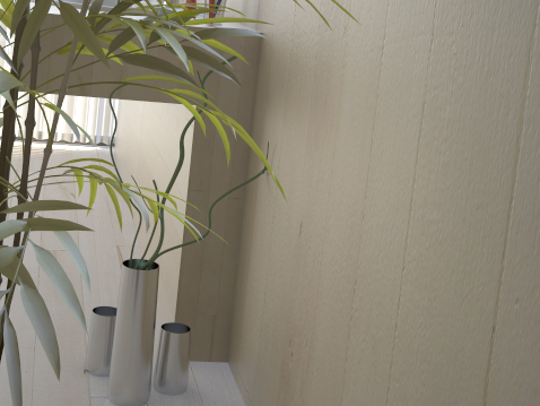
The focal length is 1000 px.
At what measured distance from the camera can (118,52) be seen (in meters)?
2.17

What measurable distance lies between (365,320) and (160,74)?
3.12 ft

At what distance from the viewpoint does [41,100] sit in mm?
4588

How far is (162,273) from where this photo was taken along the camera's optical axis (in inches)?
103

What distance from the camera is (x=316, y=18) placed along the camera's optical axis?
1780mm

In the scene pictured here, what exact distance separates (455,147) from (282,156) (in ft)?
2.73

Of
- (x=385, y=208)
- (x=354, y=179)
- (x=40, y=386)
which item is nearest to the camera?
(x=385, y=208)

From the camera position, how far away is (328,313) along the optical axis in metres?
1.63

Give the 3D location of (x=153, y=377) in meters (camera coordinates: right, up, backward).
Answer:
(-0.26, -0.38, -2.27)

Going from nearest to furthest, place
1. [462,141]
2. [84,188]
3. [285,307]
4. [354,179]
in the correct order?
[462,141]
[354,179]
[285,307]
[84,188]

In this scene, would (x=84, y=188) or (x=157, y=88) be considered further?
(x=84, y=188)

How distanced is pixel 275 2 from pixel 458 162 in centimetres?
105

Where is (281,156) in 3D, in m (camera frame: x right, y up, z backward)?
(0.02, 0.09, -1.98)

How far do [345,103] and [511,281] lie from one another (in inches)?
24.6

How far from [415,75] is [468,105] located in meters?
0.18

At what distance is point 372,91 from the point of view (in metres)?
1.46

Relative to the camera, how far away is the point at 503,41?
105 centimetres

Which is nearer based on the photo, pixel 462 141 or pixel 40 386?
pixel 462 141

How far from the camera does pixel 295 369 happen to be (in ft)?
5.92

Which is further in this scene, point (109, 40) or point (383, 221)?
point (383, 221)

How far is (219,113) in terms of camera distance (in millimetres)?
1149

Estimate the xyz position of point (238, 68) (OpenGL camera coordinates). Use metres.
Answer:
(-0.07, 0.30, -2.23)

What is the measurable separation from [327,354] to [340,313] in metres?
0.09
